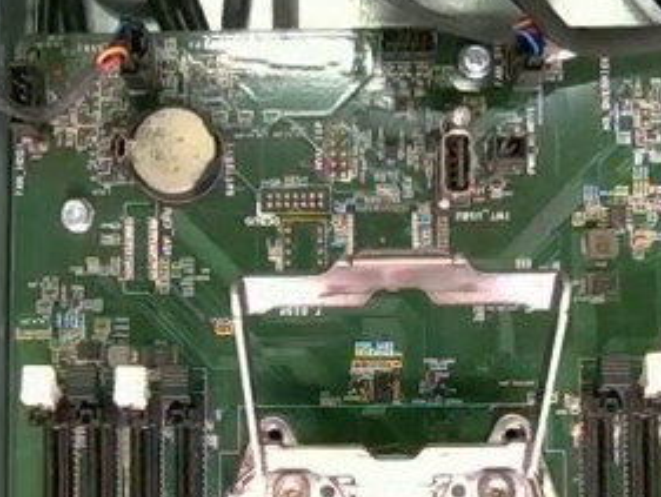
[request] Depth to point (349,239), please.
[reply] 22.0 centimeters
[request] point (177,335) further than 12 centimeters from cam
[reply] yes
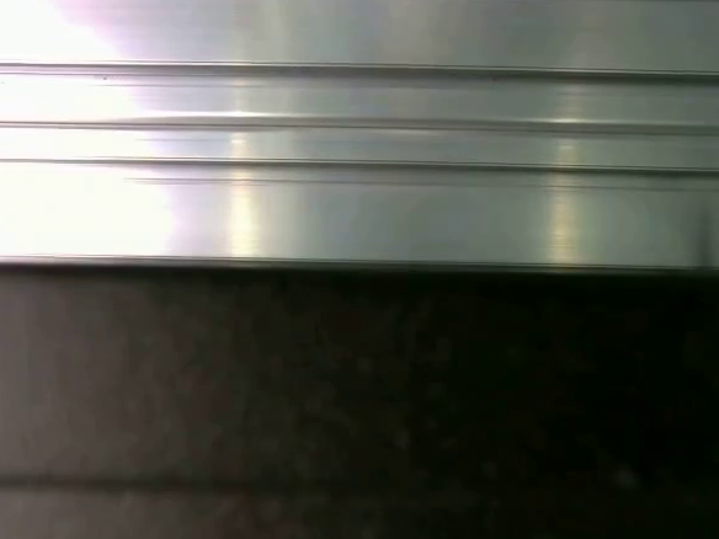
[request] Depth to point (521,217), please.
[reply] 20.3 centimeters
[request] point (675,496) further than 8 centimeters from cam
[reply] yes
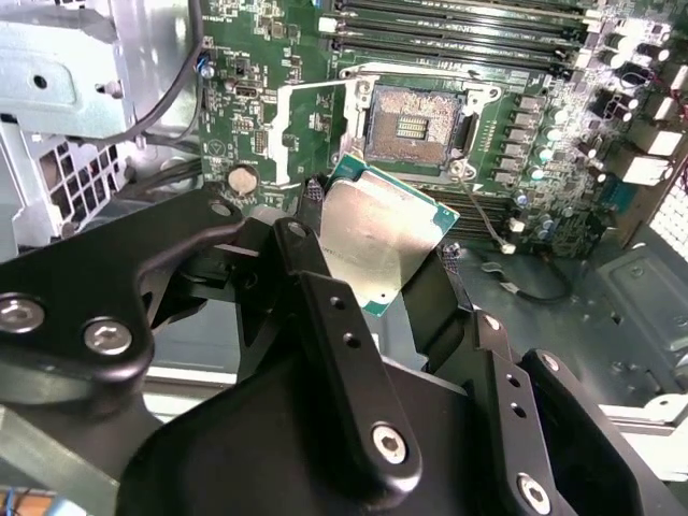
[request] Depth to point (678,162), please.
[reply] 25.9 centimeters
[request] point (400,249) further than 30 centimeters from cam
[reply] no
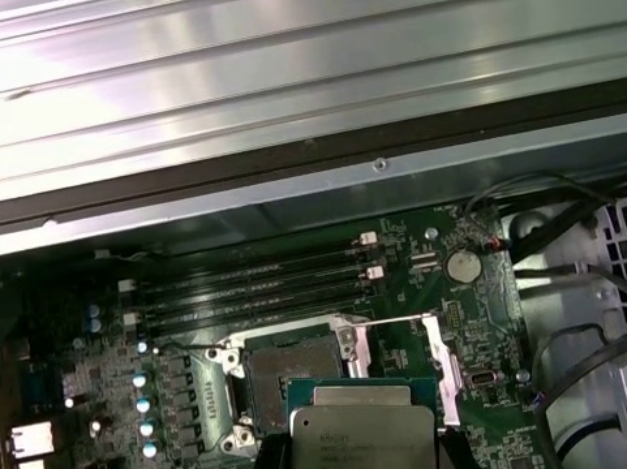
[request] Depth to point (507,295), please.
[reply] 31.2 centimeters
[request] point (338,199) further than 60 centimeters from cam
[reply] no
